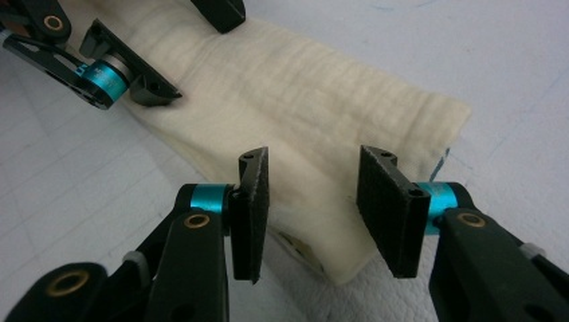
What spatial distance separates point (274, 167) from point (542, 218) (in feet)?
0.32

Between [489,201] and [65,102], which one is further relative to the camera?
[65,102]

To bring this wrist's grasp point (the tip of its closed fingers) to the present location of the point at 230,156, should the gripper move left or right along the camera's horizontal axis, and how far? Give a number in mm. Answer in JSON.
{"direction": "left", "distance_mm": 29}

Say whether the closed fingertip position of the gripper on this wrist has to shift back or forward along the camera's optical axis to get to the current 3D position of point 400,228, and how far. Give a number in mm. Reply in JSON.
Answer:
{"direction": "back", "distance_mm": 44}

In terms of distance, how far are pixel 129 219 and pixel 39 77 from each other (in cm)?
11.8

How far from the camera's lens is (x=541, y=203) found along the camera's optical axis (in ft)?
0.35

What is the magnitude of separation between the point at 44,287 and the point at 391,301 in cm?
9.4

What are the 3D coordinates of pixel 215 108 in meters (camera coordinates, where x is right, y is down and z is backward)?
(-0.030, -0.023, -0.129)

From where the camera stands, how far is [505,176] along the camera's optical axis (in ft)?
0.37

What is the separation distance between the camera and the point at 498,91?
0.430 ft

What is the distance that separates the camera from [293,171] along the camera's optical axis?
10.5 cm

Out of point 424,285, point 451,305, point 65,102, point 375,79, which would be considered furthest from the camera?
point 65,102

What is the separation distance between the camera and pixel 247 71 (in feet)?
0.45

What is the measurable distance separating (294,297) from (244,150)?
56 millimetres

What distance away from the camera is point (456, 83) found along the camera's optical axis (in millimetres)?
135

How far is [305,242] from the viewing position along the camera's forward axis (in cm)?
9.5

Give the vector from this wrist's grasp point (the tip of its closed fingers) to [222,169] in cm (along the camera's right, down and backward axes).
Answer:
(-3.3, -0.3, -0.1)

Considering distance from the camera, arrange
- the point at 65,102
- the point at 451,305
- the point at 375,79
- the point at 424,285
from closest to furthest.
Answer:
the point at 451,305 < the point at 424,285 < the point at 375,79 < the point at 65,102

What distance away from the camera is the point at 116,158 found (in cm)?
13.6

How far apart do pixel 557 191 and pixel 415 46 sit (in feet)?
0.29

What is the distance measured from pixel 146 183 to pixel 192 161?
2.5cm

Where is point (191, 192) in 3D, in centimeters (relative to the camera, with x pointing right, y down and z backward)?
(-2.4, 0.8, -7.6)

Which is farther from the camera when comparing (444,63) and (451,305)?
(444,63)

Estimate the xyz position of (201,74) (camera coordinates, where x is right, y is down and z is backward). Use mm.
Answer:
(-40, -42, -143)

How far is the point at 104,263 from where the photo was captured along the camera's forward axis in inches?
4.46

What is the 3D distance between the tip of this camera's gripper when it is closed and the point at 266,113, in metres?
0.03
